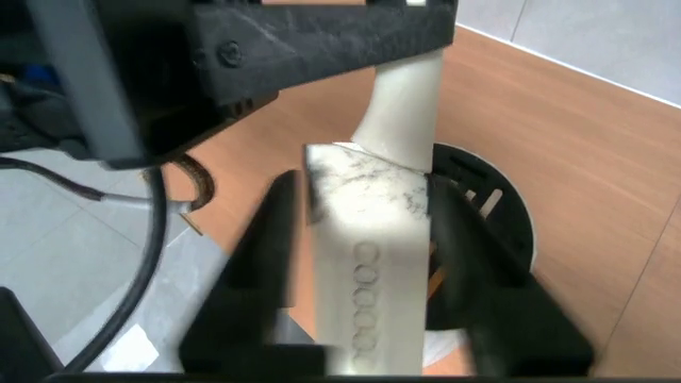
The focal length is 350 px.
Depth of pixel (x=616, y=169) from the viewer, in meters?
about 0.490 meters
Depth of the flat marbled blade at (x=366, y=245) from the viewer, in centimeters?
about 11.6 centimeters
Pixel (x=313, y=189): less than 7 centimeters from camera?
no
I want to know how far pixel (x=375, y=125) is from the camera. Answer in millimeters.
about 115 millimeters
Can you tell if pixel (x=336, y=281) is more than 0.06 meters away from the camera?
yes
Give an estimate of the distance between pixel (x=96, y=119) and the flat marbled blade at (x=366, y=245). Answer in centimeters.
about 8.6 centimeters
